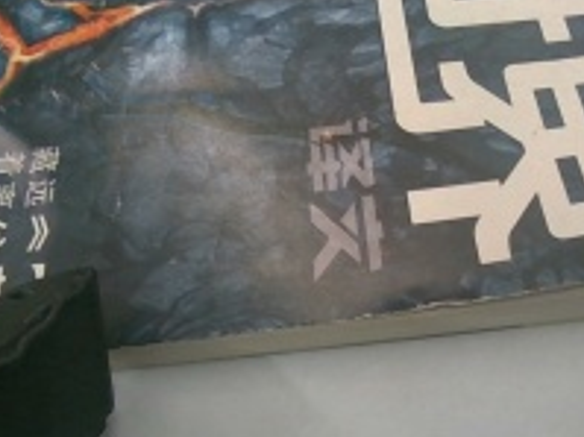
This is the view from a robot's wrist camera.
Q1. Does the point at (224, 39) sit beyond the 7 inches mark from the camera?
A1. no

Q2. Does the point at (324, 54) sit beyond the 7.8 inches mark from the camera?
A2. no

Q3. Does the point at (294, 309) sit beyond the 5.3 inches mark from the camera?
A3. no

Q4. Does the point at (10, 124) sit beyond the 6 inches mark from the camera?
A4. no

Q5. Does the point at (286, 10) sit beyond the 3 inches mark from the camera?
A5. yes

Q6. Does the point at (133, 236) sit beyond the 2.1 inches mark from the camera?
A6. yes

